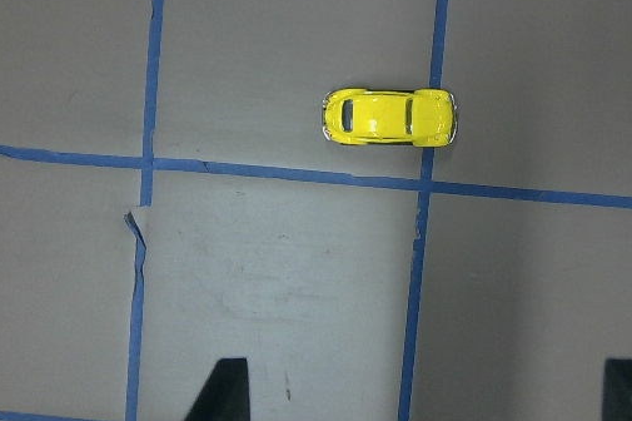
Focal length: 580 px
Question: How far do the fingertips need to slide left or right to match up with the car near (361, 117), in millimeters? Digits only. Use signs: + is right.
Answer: -25

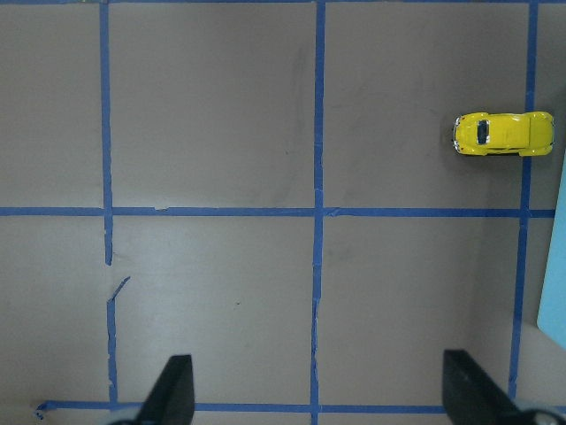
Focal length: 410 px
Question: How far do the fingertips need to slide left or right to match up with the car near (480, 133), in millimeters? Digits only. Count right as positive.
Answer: 196

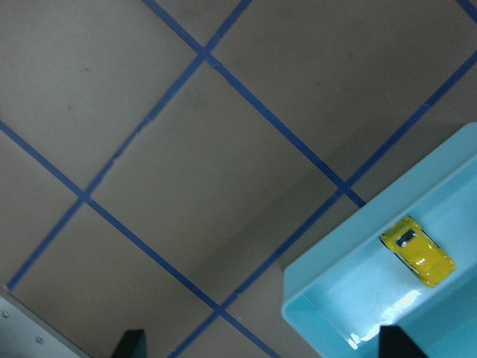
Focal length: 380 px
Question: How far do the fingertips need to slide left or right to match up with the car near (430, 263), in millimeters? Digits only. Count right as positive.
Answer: 229

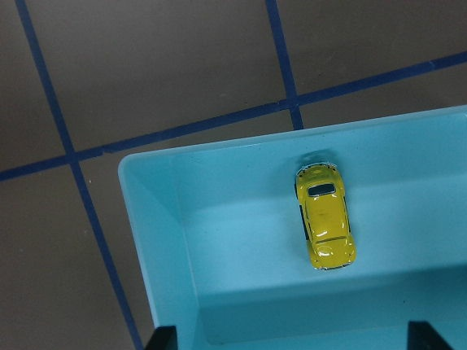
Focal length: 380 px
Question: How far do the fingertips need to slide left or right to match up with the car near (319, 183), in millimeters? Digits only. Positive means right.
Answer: 41

